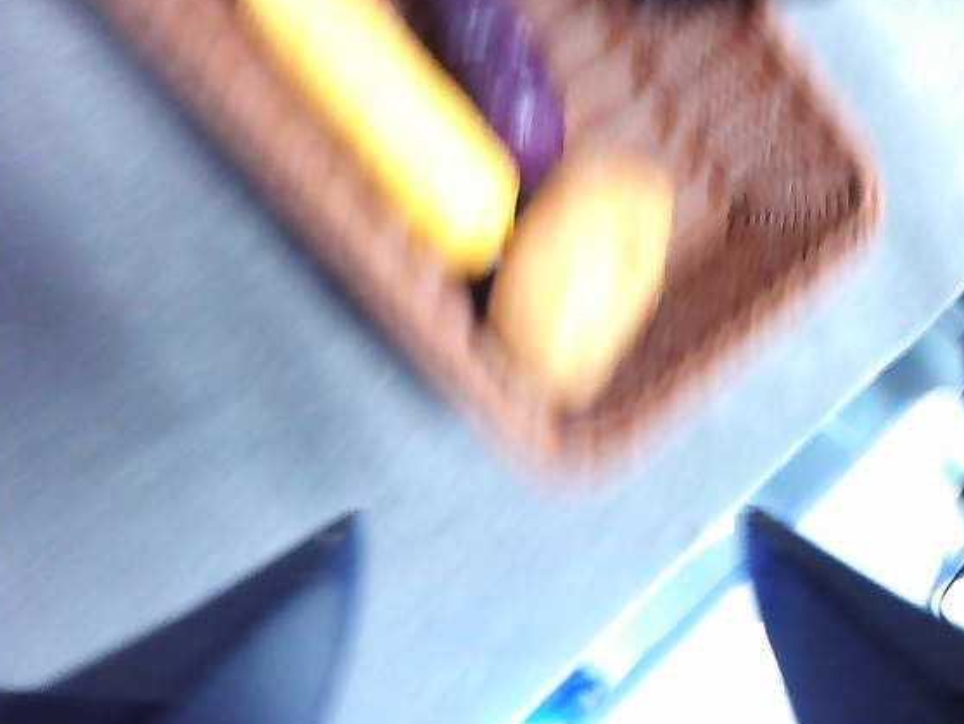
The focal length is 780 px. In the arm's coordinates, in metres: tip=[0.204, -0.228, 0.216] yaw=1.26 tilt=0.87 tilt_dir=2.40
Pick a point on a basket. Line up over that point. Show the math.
Basket: at (747, 222)
Where the gripper would land: (318, 640)
Offset right in the image: about 0.176 m
Offset up in the image: about 0.198 m
Image right, in the arm's axes = (cos(yaw), sin(yaw)) = (cos(1.26), sin(1.26)) = (0.306, 0.952)
Image up, in the arm's axes = (-sin(yaw), cos(yaw)) = (-0.952, 0.306)
Move = offset right * image right + offset up * image up = 0.176 * (0.306, 0.952) + 0.198 * (-0.952, 0.306) = (-0.135, 0.228) m
Target = tip + move = (0.204, -0.228) + (-0.135, 0.228) = (0.069, 0.000) m
Distance to move = sqrt((-0.135)^2 + 0.228^2) = 0.265 m
Lined up to begin with (within 0.02 m)? 0.265 >= 0.02, so no
